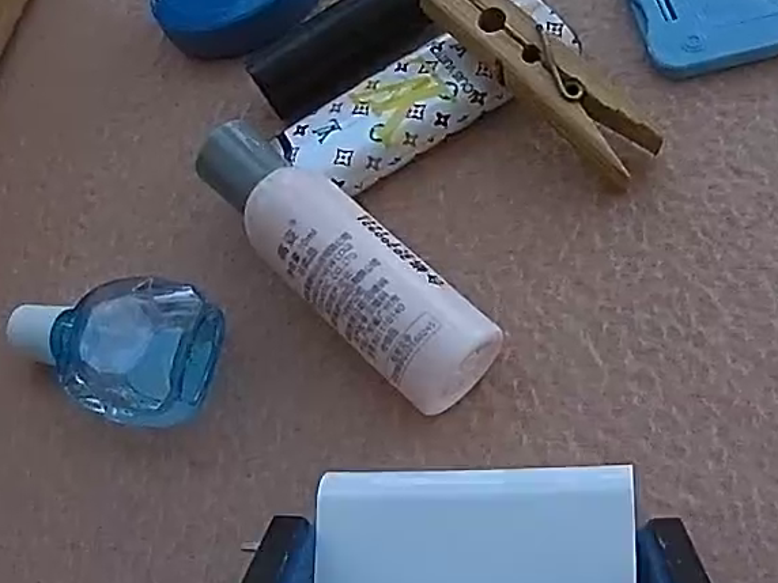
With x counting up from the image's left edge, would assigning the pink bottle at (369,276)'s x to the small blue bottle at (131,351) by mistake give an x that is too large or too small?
too large
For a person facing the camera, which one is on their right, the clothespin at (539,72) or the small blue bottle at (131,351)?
the small blue bottle
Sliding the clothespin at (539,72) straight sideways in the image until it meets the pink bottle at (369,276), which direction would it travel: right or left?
left
